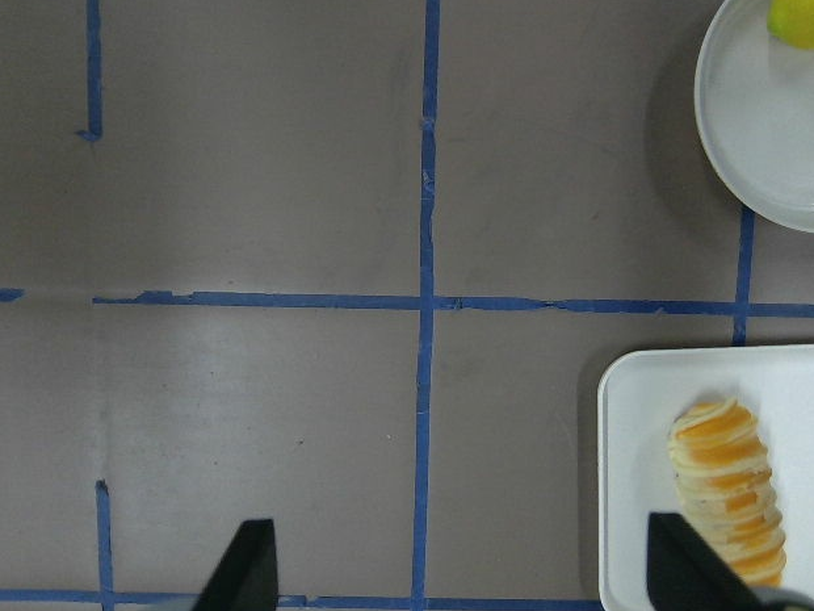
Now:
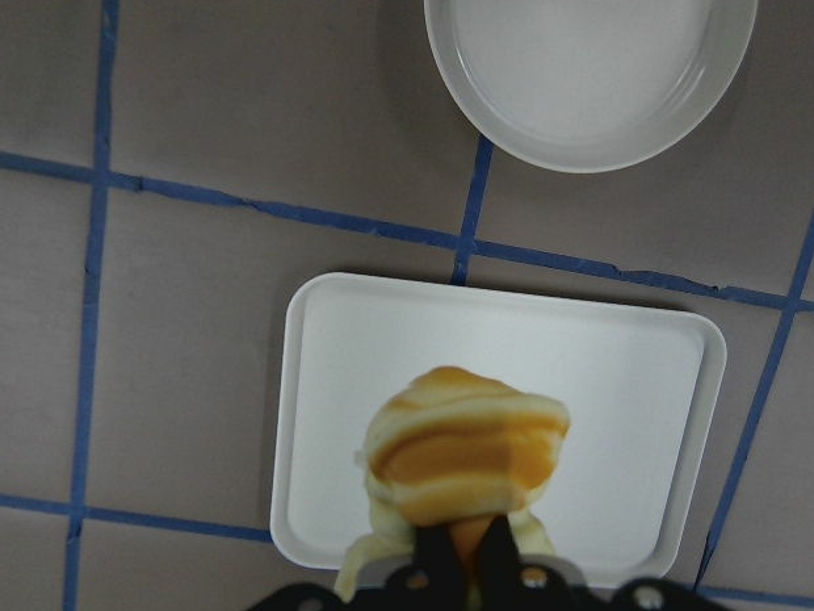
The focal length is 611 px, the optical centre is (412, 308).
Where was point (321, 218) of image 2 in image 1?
[613, 307]
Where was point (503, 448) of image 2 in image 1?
out of view
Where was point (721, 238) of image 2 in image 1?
out of view
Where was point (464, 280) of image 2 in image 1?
[743, 341]
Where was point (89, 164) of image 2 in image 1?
[417, 294]
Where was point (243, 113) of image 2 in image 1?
[540, 231]
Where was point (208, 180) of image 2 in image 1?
[515, 291]
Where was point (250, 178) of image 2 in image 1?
[550, 283]
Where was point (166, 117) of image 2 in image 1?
[477, 245]
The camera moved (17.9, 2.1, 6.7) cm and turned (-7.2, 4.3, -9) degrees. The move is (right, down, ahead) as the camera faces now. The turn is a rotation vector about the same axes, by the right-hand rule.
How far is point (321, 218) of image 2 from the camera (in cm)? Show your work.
Match in image 1: (613, 307)
Lens distortion: small
Without the rotation = (613, 307) rotated by (7.2, -4.3, 9) degrees = (568, 258)
Disparity in x = 568 - 321 = 247 px
Pixels from centre = 568 - 412 = 156 px
Depth = (focal length * move right - pixels from centre * move ahead) / disparity = (611 * 17.9 - 156 * 6.7) / 247 = (10936.9 - 1045.2) / 247 = 9891.7 / 247 = 40.0 cm
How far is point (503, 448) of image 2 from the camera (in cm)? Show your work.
Match in image 1: out of view, so can't triangulate
Depth by eye ~ 13.9 cm
